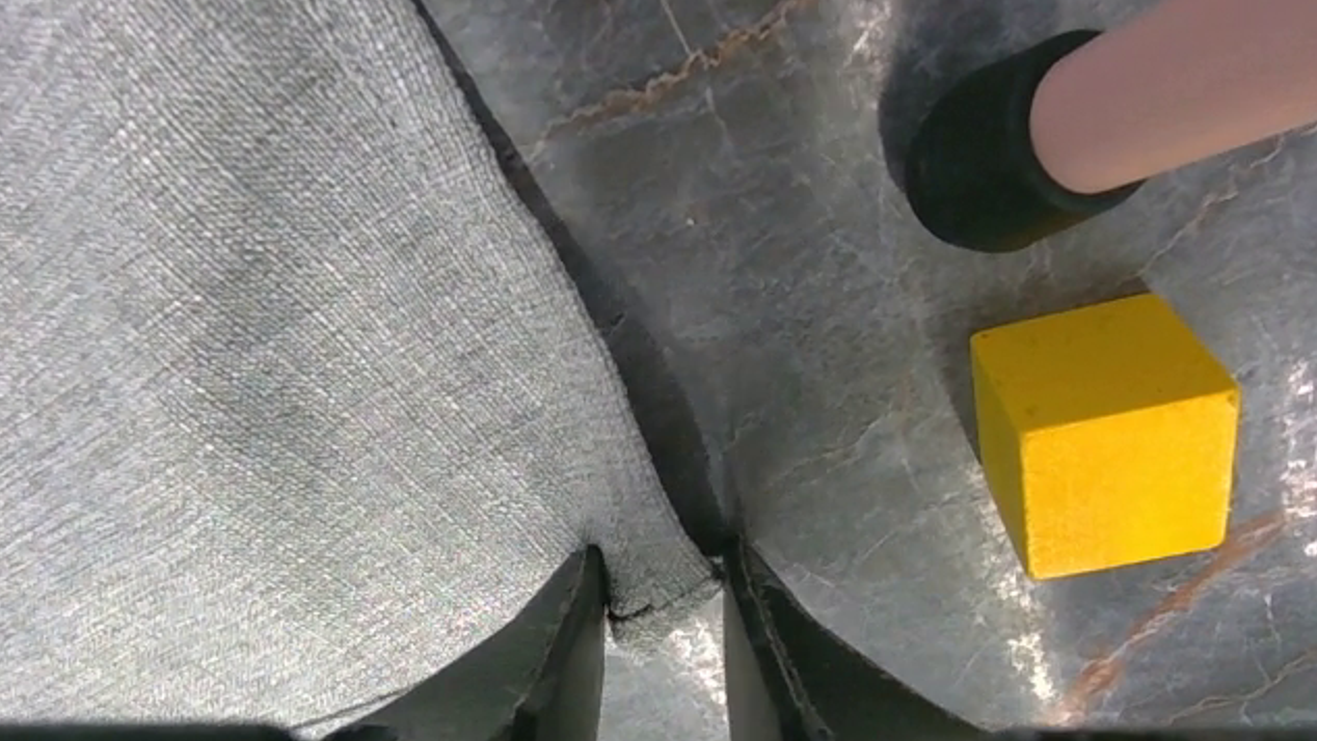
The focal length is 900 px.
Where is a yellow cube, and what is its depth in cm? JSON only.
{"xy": [1108, 397], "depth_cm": 10.6}
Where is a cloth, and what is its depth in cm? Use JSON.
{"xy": [221, 441], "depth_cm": 13.7}
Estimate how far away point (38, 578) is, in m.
0.15
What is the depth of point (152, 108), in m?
0.11
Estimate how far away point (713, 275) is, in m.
0.12
